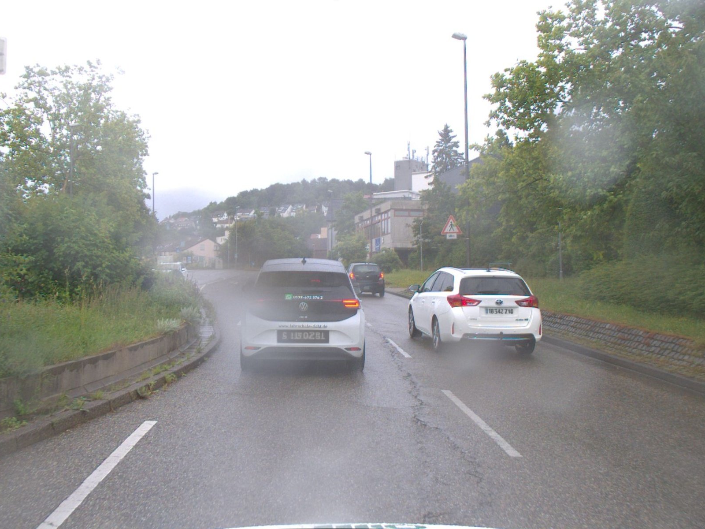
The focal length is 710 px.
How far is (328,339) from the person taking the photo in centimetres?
917

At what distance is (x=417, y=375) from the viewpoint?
32.3ft

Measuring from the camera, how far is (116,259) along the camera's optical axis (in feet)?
41.3

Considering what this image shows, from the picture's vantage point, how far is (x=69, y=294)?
39.5ft

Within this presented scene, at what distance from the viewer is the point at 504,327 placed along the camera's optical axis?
11.4 metres

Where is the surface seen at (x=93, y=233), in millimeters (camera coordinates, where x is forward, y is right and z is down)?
(12532, -4606, -517)

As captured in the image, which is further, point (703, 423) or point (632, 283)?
point (632, 283)

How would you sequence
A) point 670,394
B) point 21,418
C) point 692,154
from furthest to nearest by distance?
point 692,154, point 670,394, point 21,418

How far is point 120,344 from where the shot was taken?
28.1 feet

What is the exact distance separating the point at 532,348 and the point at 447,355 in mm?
1365

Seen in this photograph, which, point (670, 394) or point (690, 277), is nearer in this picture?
point (670, 394)

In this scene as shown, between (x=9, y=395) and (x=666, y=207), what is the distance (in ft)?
49.4

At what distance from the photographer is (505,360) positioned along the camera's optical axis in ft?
38.0

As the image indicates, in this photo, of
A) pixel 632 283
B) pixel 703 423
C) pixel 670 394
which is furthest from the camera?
pixel 632 283

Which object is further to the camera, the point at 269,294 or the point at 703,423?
the point at 269,294

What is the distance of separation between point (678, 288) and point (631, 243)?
4.44 metres

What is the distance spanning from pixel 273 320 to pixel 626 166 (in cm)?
1397

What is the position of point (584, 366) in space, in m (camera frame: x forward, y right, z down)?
(11.28, 3.65, 1.52)

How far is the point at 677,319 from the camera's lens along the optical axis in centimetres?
1258

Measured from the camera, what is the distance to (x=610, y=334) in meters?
13.1

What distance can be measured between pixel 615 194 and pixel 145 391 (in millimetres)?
19195

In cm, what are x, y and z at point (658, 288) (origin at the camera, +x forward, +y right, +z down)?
(1435, 609, 46)

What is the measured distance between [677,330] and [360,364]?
5.68 metres
